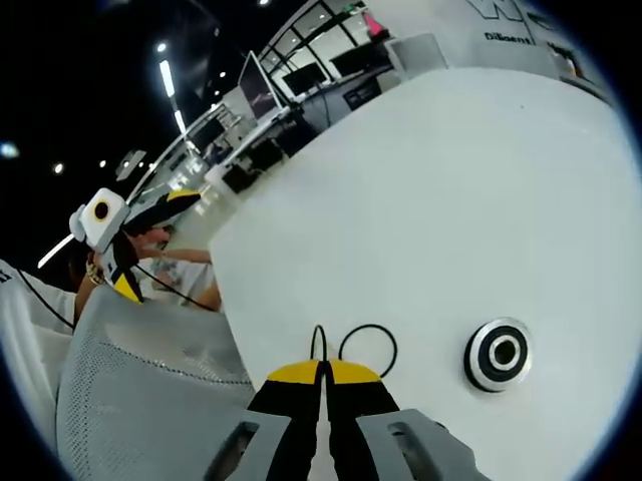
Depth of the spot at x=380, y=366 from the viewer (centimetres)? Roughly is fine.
12 cm.

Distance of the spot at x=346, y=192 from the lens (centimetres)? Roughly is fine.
27 cm.

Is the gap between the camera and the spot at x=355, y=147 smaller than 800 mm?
Yes.

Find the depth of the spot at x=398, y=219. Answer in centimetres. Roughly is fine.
19 cm.

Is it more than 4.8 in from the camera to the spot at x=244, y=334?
Yes.

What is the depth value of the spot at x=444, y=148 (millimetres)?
221 mm.

